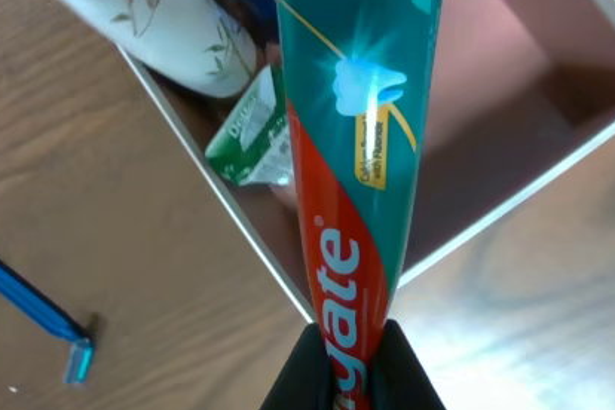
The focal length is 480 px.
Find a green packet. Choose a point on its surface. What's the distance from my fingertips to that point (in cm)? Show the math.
Where the fingertips would meet: at (339, 347), depth ≈ 9.5 cm
Green packet: at (248, 153), depth ≈ 22.1 cm
Forward = object depth − fingertip depth = 22.1 − 9.5 = 12.6 cm
Right of the fingertips ≈ -4.3 cm
Down from the fingertips ≈ -4.4 cm
Straight-line distance = √(forward² + right² + down²) = √(12.6² + (-4.3)² + (-4.4)²) = 14.0 cm
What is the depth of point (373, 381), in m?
0.072
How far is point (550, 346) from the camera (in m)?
0.286
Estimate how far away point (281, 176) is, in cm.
24.8
